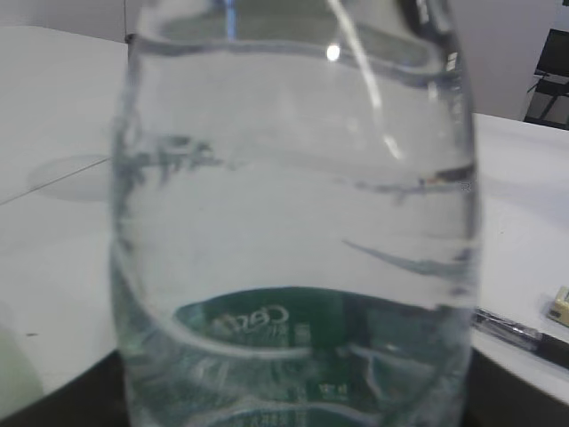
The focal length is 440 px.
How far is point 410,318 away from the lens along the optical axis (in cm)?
9.5

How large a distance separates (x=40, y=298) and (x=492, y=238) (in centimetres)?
28.2

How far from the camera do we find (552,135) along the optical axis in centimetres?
58.9

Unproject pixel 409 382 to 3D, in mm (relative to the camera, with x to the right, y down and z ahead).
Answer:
(26, 38, 92)

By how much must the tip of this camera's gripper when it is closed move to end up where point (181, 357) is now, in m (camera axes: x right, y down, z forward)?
(-0.024, 0.002, -0.027)

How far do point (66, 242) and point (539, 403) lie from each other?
0.23 meters

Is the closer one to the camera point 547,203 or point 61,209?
point 61,209

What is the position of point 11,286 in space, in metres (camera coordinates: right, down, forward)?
(-0.127, 0.041, 0.205)

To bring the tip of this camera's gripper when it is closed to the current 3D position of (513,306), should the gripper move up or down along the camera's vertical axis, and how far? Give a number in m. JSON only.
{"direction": "down", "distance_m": 0.028}

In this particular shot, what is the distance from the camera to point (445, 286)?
0.831 feet

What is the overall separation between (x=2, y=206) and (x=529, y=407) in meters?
0.28

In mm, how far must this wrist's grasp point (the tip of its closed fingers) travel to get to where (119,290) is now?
123

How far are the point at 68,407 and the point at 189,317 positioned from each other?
1.39 inches

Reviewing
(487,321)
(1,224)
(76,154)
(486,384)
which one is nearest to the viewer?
(486,384)

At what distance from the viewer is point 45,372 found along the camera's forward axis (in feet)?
0.55

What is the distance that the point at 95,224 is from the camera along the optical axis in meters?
0.26

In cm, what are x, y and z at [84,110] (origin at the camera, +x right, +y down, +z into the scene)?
(-19.0, -8.3, 41.7)

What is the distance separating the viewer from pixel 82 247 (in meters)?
0.24

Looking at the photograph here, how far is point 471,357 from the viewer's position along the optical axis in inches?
3.18

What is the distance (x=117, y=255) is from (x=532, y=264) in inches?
10.12

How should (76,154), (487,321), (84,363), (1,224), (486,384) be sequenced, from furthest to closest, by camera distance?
(76,154)
(1,224)
(487,321)
(84,363)
(486,384)

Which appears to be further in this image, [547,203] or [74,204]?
[547,203]

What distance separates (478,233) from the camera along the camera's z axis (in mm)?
316

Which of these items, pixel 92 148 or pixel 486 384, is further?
pixel 92 148

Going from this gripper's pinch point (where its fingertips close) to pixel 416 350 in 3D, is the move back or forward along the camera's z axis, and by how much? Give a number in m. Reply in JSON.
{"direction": "back", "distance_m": 0.033}

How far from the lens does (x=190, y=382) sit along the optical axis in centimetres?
10.0

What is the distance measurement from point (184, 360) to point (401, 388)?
4.8 cm
